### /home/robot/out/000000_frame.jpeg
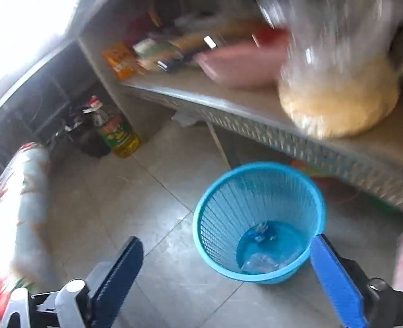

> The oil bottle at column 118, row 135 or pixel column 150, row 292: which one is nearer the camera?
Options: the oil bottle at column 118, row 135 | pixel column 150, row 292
pixel column 150, row 292
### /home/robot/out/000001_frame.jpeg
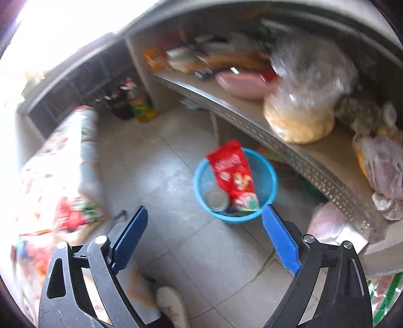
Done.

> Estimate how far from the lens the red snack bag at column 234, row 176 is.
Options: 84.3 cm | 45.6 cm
45.6 cm
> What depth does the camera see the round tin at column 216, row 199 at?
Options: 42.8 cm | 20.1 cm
42.8 cm
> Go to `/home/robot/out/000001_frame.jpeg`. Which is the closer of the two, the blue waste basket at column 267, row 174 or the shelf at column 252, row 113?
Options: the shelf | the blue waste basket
the shelf
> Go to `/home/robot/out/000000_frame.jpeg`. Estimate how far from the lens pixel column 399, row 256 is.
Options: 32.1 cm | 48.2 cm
32.1 cm
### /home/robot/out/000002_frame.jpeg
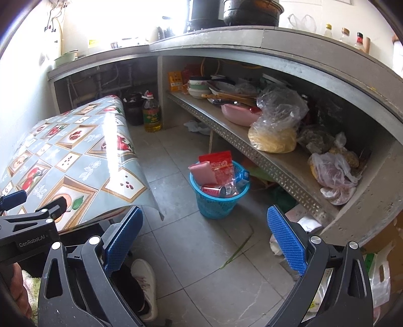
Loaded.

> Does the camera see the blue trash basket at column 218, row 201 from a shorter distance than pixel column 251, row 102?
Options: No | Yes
Yes
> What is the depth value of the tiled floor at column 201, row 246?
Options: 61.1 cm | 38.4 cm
61.1 cm
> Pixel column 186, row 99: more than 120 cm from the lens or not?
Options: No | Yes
No
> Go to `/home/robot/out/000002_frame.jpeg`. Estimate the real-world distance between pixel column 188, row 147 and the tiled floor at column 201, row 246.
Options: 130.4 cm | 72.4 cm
72.4 cm
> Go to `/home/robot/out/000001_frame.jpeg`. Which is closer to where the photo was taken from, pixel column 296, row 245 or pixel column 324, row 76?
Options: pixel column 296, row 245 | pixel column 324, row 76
pixel column 296, row 245
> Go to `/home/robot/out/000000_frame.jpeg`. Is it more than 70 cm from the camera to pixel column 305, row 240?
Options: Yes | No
No
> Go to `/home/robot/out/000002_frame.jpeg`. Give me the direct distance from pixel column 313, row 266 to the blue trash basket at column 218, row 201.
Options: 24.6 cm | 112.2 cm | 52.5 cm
52.5 cm
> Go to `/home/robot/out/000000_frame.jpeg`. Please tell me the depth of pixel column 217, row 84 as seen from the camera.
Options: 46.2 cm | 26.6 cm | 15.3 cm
46.2 cm
